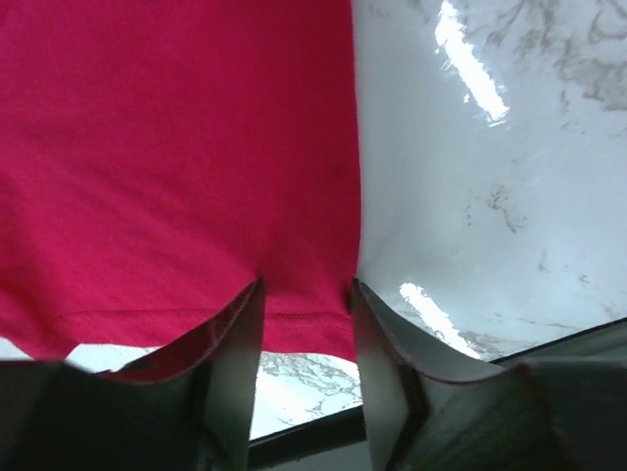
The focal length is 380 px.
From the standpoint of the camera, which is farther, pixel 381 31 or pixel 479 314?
pixel 479 314

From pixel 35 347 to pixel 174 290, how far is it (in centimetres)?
8.1

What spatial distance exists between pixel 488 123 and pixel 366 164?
37mm

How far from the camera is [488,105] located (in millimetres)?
106

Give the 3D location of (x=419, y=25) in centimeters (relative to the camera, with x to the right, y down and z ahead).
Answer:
(2.8, -5.4, 9.7)

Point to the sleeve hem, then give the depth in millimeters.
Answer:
(309,334), 162 millimeters

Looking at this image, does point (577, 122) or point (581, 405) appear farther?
point (577, 122)

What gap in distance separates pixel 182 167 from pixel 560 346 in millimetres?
161

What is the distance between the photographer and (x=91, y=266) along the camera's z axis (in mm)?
163

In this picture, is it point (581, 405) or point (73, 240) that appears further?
point (73, 240)

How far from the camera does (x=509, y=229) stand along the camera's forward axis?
12.7cm

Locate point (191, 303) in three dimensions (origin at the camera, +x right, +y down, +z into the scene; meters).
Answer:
(-0.052, 0.029, 0.166)

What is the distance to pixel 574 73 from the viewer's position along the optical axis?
99 millimetres

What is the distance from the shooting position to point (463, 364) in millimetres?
70

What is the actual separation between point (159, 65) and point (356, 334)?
0.10 m

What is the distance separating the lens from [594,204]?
0.12 m

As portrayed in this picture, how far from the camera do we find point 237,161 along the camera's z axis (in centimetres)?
12.5

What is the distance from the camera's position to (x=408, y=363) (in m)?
0.07
